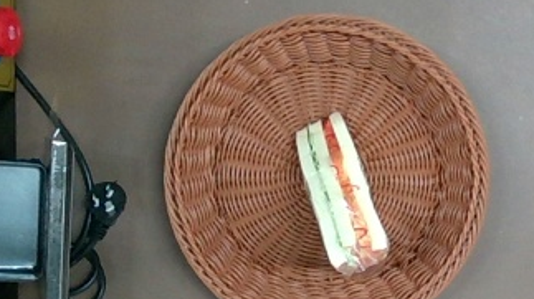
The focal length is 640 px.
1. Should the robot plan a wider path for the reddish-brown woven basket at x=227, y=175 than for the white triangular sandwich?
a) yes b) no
a) yes
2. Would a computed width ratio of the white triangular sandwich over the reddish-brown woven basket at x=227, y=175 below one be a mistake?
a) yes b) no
b) no
